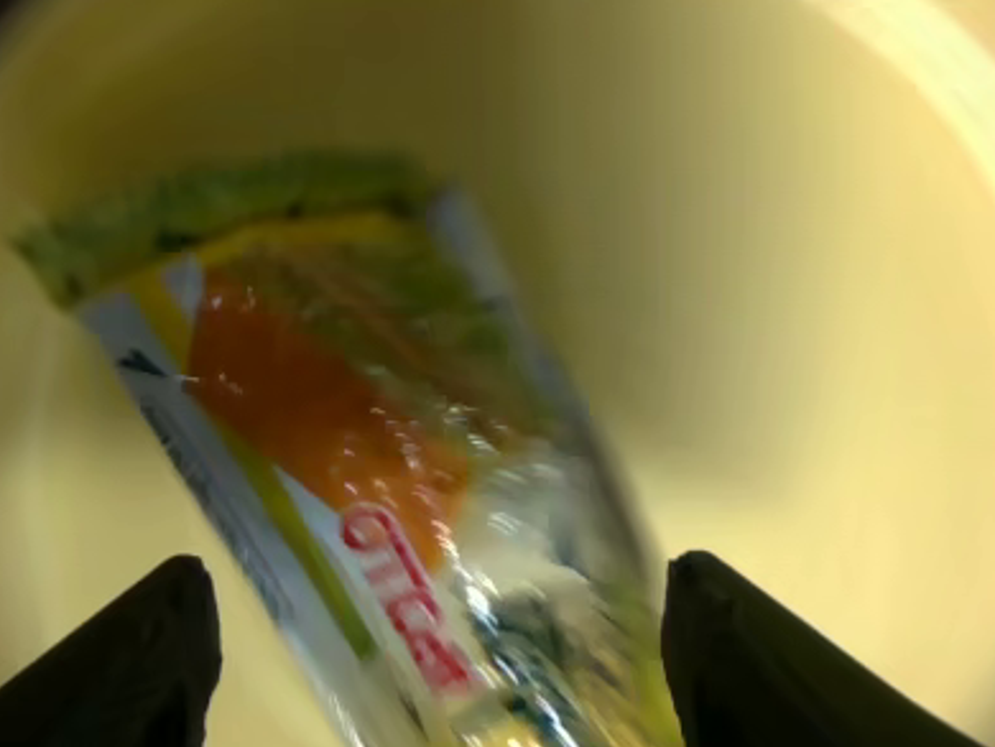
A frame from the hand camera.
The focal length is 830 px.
In the gripper's forward direction, the gap from the tips to the pale-yellow plate located at [815, 85] measures 3.7 cm.
In the wrist camera image, pointing straight at the pale-yellow plate located at [815, 85] requires the gripper to move up.
Relative to the jaws, the side-to-side position of the pale-yellow plate located at [815, 85] is 5.0 cm to the right.
